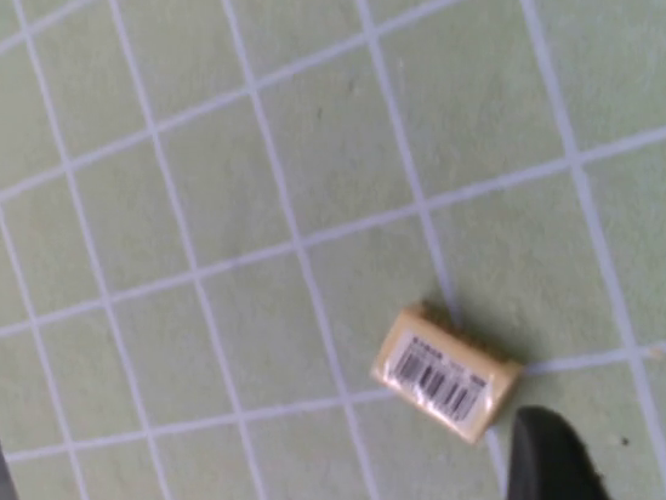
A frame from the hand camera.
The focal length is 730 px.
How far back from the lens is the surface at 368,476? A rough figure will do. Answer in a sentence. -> The camera is 22 centimetres from the surface at 368,476.
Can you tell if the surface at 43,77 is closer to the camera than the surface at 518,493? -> no
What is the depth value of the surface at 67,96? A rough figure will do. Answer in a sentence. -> The camera is 25 centimetres from the surface at 67,96.
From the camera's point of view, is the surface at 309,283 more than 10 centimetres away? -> yes
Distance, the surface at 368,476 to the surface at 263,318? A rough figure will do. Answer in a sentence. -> It comes to 6 centimetres.
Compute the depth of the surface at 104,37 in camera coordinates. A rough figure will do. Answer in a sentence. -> The camera is 24 centimetres from the surface at 104,37.
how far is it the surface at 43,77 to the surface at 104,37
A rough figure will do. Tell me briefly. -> About 3 centimetres, straight-line.
